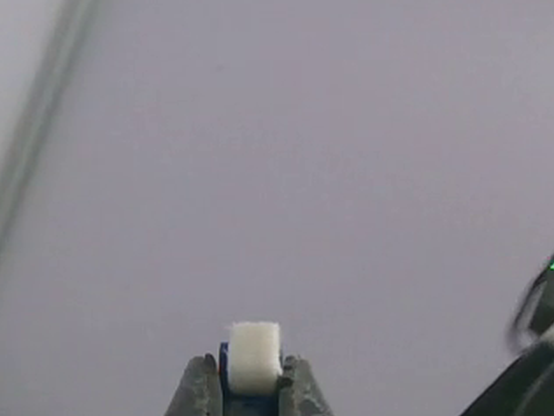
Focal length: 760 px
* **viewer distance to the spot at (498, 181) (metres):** 0.783
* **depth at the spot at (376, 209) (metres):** 0.820
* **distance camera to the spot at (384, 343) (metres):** 0.813
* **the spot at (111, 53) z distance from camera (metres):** 0.914
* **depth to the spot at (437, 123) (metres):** 0.803
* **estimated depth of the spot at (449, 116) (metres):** 0.799
